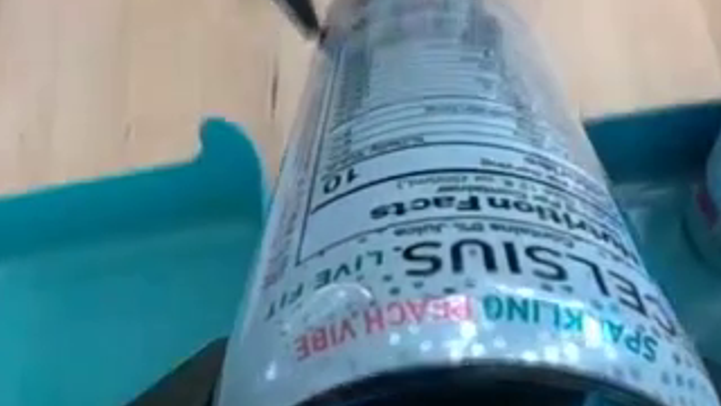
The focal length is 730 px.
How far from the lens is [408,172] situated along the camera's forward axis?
8.9cm

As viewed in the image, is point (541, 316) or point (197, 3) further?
point (197, 3)

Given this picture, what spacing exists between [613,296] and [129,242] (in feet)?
1.160

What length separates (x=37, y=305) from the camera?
1.282 feet

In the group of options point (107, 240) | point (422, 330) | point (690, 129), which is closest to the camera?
point (422, 330)

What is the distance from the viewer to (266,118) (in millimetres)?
420

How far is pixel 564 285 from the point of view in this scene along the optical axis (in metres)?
0.072

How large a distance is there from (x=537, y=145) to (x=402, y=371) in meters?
0.045

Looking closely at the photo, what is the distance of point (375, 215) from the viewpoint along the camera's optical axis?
0.273ft

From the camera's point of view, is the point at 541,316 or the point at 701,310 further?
the point at 701,310

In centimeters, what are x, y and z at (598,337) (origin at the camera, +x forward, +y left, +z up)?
(6.7, -2.2, -1.3)

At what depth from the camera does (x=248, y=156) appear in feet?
1.080

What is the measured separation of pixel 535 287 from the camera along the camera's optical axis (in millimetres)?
71

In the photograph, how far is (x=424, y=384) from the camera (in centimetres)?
6.3

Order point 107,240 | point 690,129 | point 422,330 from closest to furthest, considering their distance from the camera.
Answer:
1. point 422,330
2. point 690,129
3. point 107,240

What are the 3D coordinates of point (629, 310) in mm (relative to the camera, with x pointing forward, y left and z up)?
(73, -28, -11)

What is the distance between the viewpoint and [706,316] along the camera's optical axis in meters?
0.322

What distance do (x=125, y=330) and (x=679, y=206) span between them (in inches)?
11.13

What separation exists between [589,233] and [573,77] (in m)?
0.330

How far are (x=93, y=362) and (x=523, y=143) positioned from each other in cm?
32.9

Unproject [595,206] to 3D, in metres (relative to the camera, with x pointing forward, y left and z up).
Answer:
(0.090, -0.029, 0.000)

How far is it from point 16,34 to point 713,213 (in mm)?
429

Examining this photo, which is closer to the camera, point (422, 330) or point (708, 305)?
point (422, 330)
